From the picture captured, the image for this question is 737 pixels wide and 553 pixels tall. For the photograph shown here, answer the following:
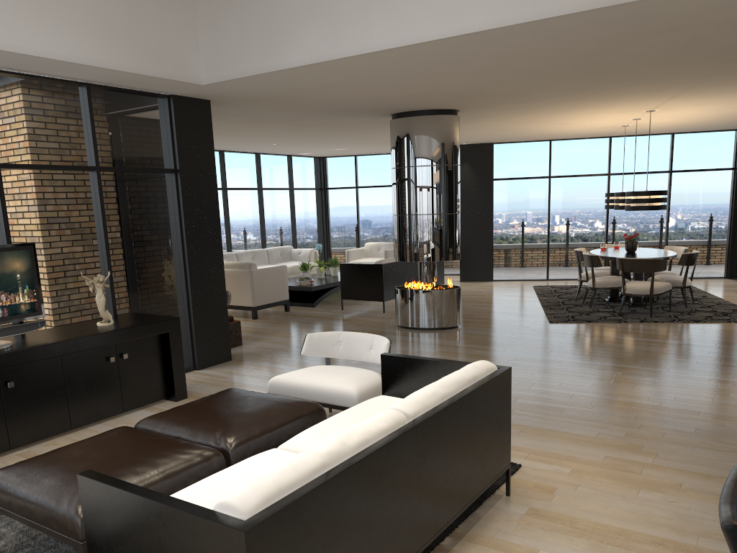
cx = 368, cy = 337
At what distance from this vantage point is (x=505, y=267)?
1301 cm

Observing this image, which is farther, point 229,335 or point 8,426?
point 229,335

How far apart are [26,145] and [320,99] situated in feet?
9.60

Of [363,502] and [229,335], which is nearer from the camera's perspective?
[363,502]

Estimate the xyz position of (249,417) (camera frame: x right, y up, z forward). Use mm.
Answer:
(-675, -456, 3598)

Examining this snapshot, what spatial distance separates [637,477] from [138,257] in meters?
4.70

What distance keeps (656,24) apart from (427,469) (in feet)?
11.4

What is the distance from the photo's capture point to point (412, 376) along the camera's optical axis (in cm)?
374

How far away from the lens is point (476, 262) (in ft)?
42.6

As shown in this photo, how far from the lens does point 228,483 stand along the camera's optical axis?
265 cm

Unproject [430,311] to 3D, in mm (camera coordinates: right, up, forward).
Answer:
(797, 336, 8228)

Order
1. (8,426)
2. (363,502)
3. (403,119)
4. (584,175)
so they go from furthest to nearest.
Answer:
(584,175)
(403,119)
(8,426)
(363,502)

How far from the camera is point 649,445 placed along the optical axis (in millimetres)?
4218

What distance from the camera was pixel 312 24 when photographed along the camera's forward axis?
4.95 m

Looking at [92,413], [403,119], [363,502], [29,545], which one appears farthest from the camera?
[403,119]

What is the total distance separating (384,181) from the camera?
1431 centimetres

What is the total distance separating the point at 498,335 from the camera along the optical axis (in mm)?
7838

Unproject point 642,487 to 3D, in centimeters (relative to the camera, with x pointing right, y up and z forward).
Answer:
(156, -85, 362)

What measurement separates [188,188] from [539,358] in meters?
3.97

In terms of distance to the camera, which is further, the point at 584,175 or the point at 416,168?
the point at 584,175

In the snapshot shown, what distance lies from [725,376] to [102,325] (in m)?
5.42

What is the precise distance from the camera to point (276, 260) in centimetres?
1297

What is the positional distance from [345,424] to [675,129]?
1060 centimetres
